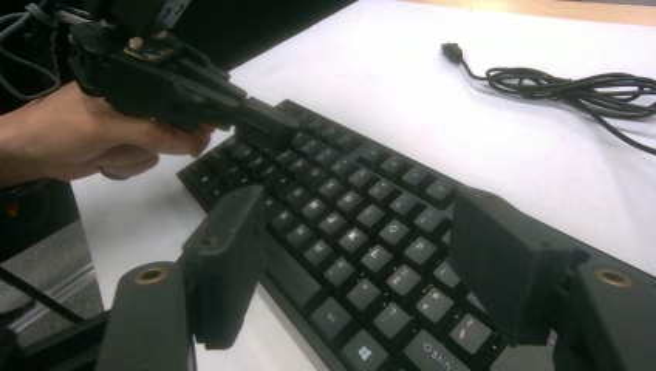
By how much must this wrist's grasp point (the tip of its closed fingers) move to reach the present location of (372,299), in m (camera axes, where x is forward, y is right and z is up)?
(0.054, 0.013, -0.050)

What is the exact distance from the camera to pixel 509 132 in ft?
0.841

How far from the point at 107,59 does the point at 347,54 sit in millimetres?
288

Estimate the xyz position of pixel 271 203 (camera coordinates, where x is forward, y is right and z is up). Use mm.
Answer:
(232, -38, -12)

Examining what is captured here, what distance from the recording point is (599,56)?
0.296 metres

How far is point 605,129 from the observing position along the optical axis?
0.749ft

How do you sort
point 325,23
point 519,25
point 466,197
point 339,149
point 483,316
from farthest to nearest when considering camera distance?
point 325,23, point 519,25, point 339,149, point 483,316, point 466,197

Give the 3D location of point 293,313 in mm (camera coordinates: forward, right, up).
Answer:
(179, -18, -68)

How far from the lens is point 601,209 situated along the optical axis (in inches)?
7.64

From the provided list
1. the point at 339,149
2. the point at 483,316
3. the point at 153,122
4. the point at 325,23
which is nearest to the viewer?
the point at 483,316

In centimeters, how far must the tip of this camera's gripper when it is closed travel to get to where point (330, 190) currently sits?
11.3

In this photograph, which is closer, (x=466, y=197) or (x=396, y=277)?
(x=466, y=197)

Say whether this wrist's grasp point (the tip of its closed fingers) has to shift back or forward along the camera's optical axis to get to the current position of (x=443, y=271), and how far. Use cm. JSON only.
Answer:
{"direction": "forward", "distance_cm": 5.5}

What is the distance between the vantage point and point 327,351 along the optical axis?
16.0cm

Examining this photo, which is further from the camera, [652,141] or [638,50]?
[638,50]

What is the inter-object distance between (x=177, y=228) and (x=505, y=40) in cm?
37.0

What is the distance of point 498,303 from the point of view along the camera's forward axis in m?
0.079

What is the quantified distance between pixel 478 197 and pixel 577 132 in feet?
0.683

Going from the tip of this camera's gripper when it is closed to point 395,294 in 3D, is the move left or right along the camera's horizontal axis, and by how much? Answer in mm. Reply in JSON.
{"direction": "right", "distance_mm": 25}

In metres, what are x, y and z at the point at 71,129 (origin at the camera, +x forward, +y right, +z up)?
(0.216, -0.165, 0.036)

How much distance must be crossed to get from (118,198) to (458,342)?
1.017 feet

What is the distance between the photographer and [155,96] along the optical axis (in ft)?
0.645

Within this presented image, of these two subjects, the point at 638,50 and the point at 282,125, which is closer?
the point at 282,125

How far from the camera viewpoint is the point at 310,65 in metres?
0.417

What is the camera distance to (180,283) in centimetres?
5.9

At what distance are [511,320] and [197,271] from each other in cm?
6.8

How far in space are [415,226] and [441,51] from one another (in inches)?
10.17
